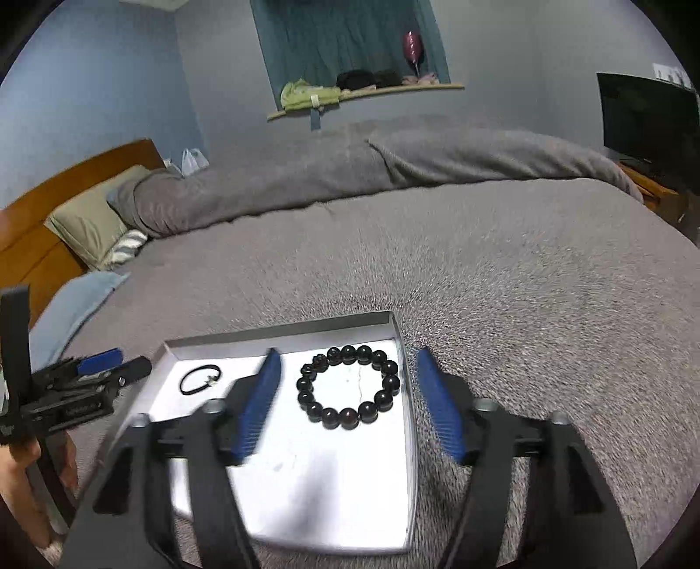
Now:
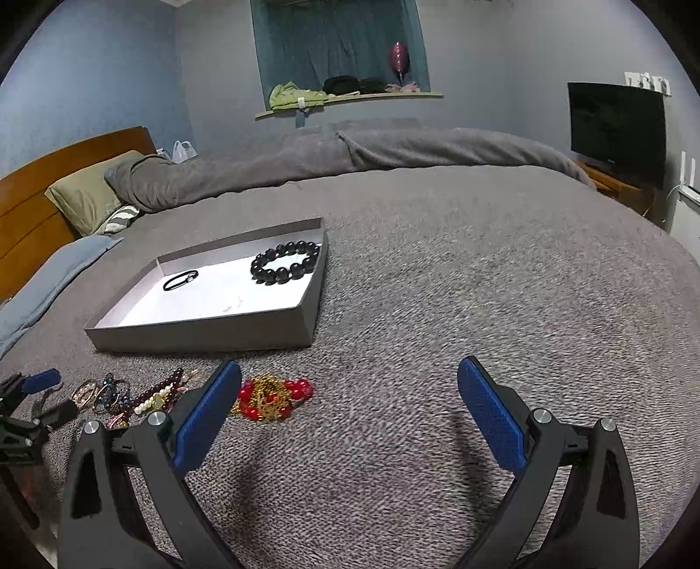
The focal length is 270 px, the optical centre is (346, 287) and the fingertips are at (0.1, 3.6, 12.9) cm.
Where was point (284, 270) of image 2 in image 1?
[351, 412]
